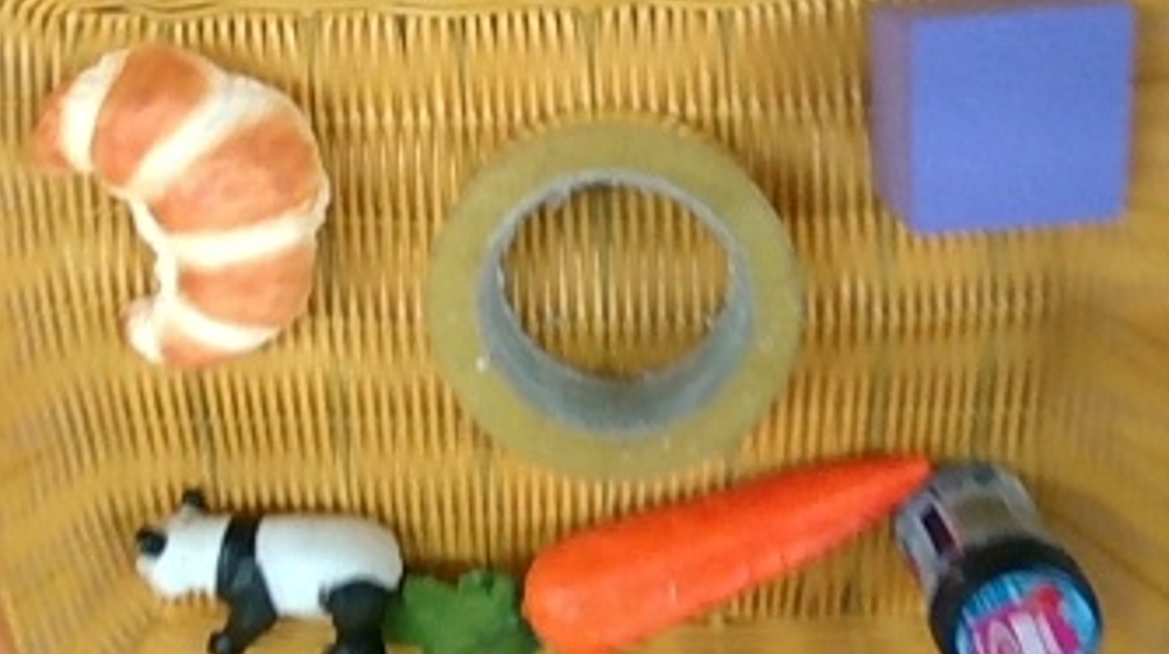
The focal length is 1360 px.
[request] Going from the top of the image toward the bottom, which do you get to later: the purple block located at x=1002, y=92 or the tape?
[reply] The tape.
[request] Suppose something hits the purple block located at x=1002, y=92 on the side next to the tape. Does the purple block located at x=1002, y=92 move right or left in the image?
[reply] Right.
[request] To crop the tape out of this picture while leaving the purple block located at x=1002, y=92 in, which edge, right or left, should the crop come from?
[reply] Left.
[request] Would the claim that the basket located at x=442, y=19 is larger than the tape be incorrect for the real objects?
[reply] No.
